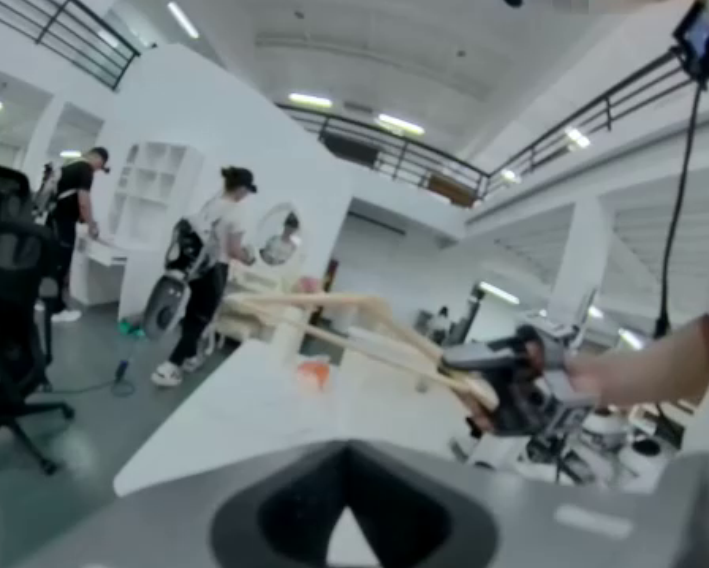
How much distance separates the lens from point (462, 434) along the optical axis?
1996 millimetres

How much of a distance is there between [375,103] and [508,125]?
3192 mm

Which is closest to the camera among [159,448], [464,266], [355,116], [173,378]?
[159,448]

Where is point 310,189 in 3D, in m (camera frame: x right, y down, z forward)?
(-0.419, -0.944, 2.302)

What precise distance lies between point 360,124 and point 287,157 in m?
2.180

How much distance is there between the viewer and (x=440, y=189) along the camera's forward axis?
151.62 inches

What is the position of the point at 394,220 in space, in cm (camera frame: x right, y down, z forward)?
(77.6, -123.3, 460.7)

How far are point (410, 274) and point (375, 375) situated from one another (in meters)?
4.403

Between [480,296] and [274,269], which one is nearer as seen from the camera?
[274,269]

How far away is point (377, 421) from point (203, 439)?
0.376m

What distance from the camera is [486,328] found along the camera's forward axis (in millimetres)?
5275

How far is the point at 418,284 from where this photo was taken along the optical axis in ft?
15.577

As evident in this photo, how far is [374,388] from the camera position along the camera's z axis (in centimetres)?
48.0

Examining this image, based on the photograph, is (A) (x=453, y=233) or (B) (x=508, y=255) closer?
(A) (x=453, y=233)

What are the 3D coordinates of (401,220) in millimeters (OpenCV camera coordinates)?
(899, -1237, 4608)

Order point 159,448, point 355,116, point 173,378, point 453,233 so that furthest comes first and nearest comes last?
point 355,116 → point 453,233 → point 173,378 → point 159,448

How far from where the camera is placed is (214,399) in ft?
1.470

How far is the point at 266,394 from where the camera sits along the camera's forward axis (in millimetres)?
547

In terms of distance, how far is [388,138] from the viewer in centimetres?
399.6

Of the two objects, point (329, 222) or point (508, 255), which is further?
point (508, 255)

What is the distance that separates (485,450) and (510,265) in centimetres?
371.1

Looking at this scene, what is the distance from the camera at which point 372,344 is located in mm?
722

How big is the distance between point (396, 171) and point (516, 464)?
13.872 ft
